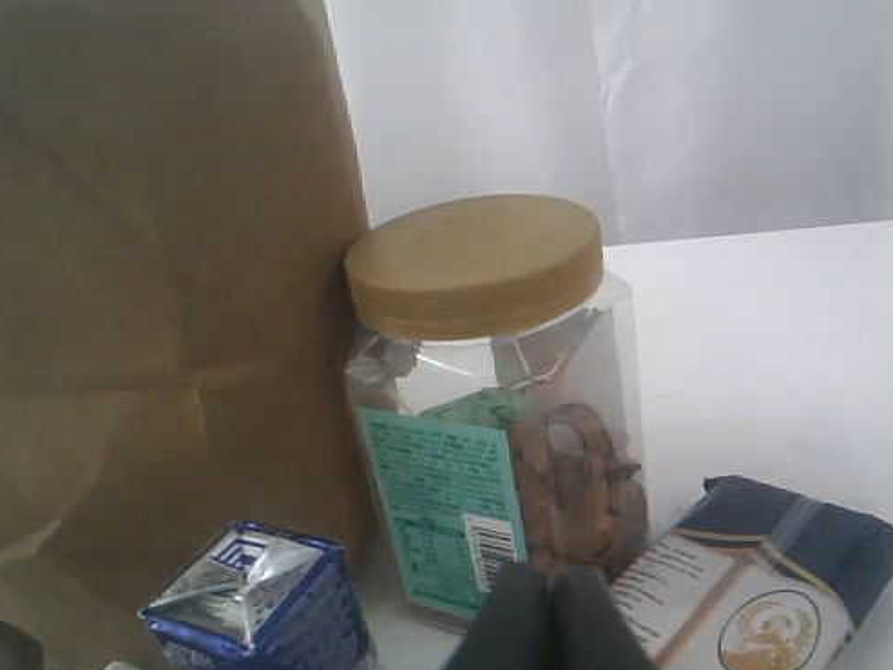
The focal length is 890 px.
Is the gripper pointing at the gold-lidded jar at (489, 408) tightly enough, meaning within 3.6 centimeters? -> no
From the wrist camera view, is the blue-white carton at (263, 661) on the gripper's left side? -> yes
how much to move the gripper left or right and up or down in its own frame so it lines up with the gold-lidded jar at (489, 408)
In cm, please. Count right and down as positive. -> (-2.0, 4.5)
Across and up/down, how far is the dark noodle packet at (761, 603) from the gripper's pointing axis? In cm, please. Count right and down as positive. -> (8.3, 12.3)
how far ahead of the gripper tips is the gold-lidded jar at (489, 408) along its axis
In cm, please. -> 19.9
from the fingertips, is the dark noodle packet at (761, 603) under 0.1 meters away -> no
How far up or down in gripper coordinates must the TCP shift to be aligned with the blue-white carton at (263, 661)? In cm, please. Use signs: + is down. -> 8.9
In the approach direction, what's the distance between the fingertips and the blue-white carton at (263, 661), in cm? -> 11.3
